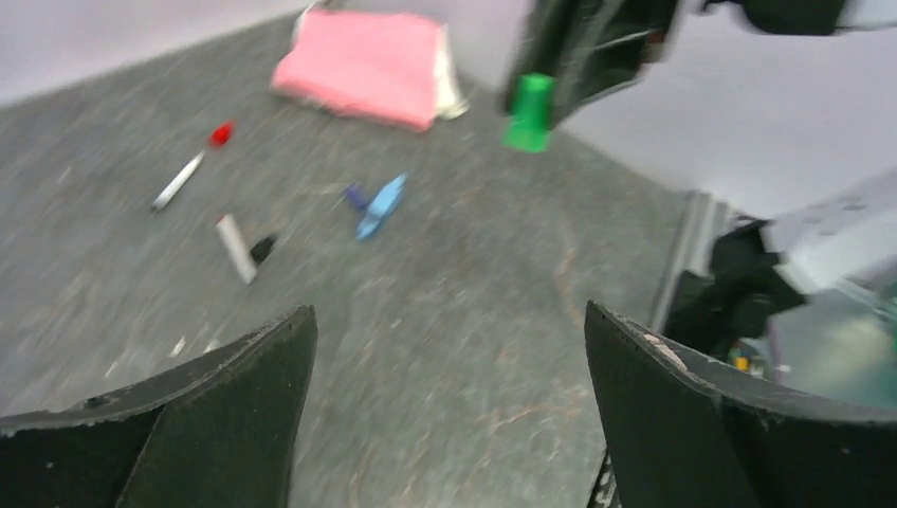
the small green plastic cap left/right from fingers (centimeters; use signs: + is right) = 3.4
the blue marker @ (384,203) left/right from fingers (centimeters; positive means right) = -7.6
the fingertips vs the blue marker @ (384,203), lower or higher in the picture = lower
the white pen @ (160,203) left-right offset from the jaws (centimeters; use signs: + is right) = -28.7
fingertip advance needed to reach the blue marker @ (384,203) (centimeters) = 29.3
